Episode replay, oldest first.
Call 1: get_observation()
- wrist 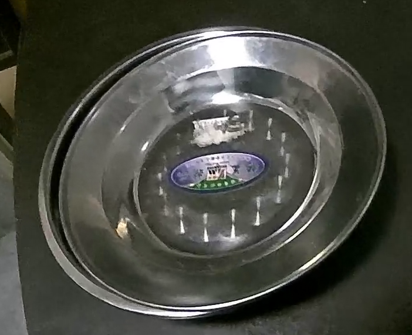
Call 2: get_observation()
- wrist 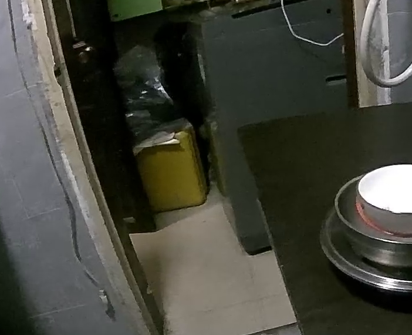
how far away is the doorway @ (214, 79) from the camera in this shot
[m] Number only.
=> 1.347
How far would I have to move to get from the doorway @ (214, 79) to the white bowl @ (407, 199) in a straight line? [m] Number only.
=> 1.074
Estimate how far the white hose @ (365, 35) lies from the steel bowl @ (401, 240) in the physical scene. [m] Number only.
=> 0.604
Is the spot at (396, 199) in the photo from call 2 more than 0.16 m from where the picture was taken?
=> yes
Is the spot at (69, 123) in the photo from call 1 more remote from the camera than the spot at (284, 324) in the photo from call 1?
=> yes
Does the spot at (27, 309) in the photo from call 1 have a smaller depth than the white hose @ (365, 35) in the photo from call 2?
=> yes
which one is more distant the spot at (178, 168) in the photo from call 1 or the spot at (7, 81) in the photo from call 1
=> spot at (7, 81) in the photo from call 1
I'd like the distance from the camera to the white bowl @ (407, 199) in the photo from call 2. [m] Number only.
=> 0.326
